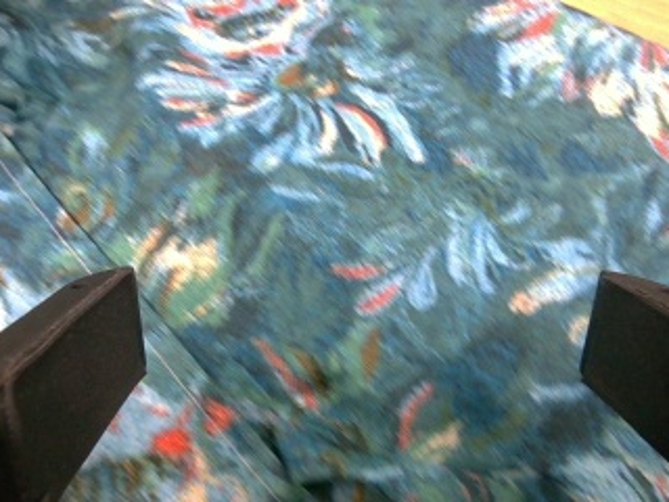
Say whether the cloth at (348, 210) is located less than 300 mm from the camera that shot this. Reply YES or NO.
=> YES
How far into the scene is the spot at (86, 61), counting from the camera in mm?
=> Depth: 186 mm.
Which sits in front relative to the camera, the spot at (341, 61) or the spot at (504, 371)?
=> The spot at (504, 371), by the look of it.
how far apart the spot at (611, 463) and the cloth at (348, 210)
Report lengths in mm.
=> 92 mm
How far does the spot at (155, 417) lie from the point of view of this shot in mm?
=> 103 mm from the camera.
